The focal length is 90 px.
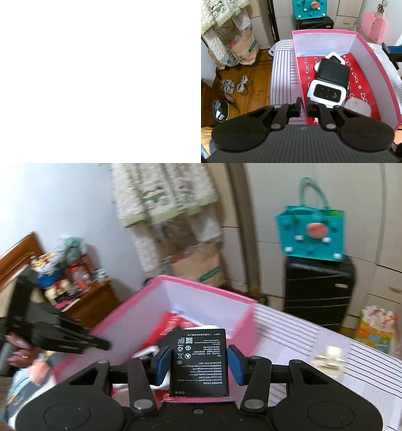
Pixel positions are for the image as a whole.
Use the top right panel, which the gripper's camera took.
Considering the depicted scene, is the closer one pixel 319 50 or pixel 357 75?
pixel 357 75

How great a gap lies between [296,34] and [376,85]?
25.3 cm

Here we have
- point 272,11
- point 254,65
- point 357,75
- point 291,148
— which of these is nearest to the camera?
point 291,148

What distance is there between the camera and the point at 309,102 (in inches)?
4.60

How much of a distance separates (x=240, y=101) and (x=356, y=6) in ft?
5.883

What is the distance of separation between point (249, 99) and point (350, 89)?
1.003 m

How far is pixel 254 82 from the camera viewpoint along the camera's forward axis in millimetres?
1005

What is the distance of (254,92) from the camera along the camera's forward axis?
93.7cm

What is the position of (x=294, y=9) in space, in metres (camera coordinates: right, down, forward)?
(-0.067, -0.560, 0.628)

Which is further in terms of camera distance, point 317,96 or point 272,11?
point 272,11

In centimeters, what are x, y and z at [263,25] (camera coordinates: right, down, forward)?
(-48.1, -62.7, 94.4)

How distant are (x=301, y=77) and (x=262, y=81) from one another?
87.3cm

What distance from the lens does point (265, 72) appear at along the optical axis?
106.6cm

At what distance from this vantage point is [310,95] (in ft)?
0.735

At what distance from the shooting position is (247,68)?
43.51 inches

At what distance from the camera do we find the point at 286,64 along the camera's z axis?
287mm

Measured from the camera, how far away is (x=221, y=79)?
3.343 ft
